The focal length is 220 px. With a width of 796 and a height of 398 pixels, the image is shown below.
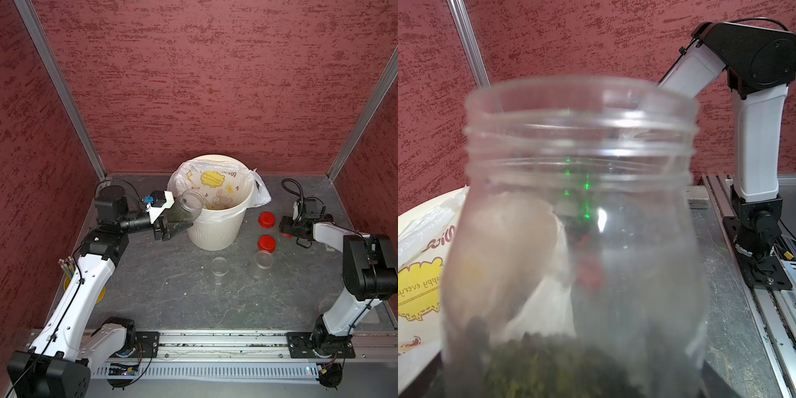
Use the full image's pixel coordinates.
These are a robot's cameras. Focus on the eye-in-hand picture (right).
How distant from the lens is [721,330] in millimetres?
438

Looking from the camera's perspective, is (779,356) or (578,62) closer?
(779,356)

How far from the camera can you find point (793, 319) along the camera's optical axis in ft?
1.476

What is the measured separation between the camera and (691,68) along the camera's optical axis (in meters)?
0.366

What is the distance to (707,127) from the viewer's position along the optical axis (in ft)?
2.474

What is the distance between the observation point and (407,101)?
484 millimetres

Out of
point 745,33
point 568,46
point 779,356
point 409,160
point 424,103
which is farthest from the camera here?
point 568,46

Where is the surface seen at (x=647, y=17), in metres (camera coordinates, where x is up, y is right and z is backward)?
(0.452, 0.129, -0.618)

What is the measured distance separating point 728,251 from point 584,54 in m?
0.635

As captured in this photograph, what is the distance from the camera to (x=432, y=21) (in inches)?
21.76

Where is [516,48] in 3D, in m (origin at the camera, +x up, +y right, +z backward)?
(0.453, -0.262, -0.685)

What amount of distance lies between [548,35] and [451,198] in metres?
0.585

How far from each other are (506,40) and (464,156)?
373mm

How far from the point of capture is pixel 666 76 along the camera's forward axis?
0.388 metres

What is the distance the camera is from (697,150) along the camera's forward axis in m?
0.796

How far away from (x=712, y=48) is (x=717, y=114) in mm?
445

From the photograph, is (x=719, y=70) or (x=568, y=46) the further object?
(x=568, y=46)
